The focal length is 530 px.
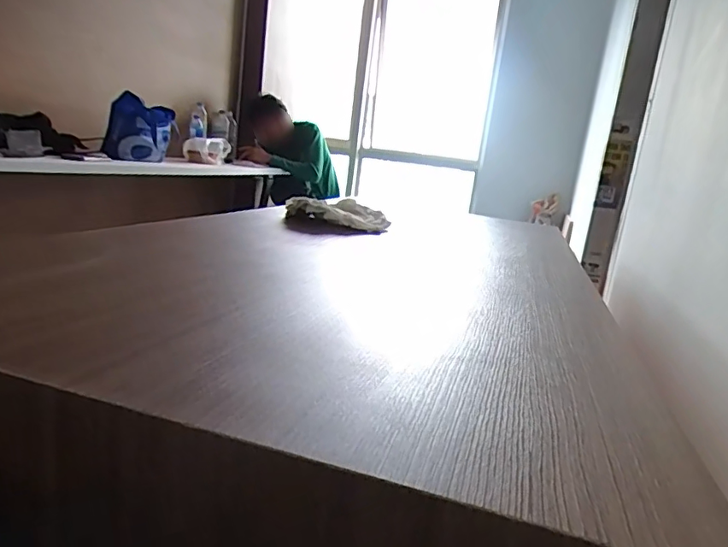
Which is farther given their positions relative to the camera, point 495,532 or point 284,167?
point 284,167

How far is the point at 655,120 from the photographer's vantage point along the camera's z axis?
1.08 metres

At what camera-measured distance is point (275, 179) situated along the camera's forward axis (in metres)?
2.69

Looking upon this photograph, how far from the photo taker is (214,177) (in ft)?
7.45

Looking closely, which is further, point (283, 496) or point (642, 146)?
point (642, 146)

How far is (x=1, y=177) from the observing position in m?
1.35

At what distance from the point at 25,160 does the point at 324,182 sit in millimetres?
1625

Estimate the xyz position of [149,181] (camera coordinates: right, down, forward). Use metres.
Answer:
(-0.771, -0.329, 1.896)

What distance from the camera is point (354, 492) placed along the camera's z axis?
0.21 metres

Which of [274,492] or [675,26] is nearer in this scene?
[274,492]

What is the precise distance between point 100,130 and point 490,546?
1954 millimetres

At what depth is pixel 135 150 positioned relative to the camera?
6.264 feet

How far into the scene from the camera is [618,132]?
1.79 metres

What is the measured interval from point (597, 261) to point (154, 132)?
1.68m

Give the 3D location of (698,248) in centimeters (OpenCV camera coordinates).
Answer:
(40.5, -3.1, 64.0)

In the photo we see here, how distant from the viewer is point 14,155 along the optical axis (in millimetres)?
1392

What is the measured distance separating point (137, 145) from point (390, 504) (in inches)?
77.44

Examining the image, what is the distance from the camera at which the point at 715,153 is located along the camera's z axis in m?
0.64

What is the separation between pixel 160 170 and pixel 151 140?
0.12 m

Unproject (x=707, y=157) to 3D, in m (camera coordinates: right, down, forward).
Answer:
(0.434, -0.146, 0.669)

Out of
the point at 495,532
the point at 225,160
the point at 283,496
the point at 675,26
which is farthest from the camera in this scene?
the point at 225,160

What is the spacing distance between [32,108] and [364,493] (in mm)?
1887

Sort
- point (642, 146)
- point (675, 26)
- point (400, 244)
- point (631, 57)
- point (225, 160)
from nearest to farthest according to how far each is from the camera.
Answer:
point (400, 244), point (675, 26), point (642, 146), point (631, 57), point (225, 160)
